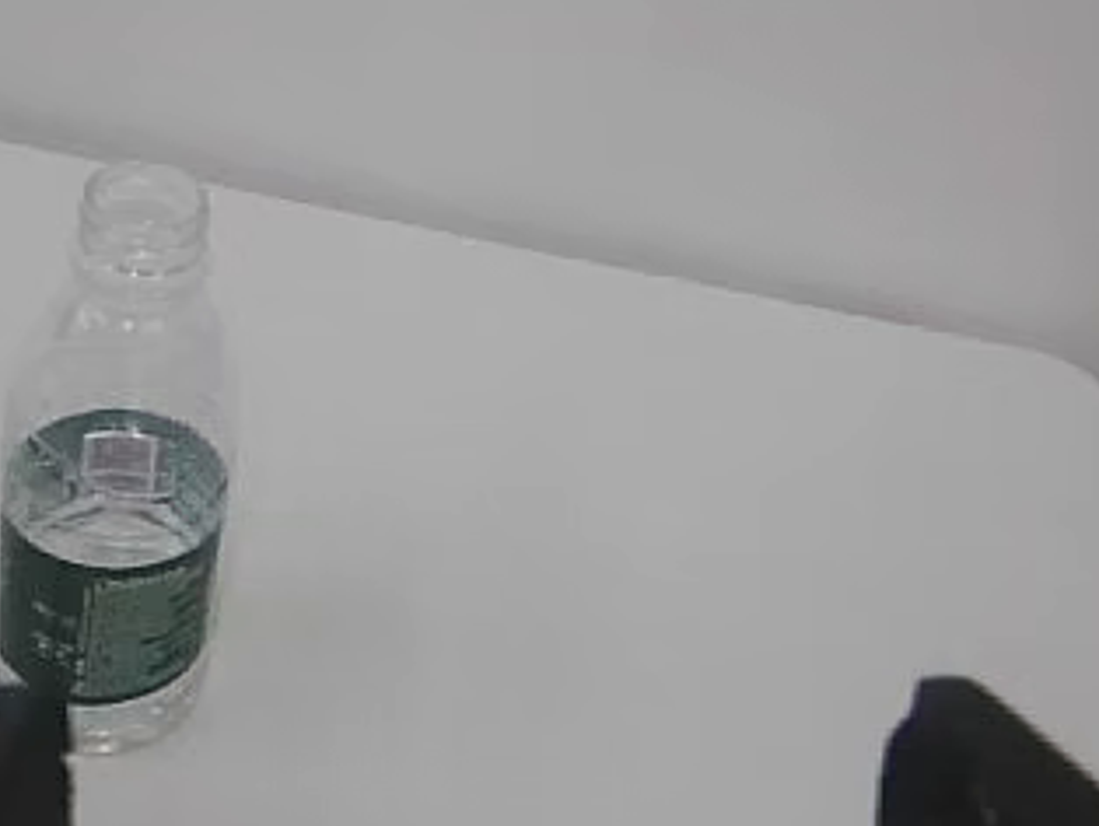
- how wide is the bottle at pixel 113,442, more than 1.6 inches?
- yes
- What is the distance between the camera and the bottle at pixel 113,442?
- That's 16.3 inches.
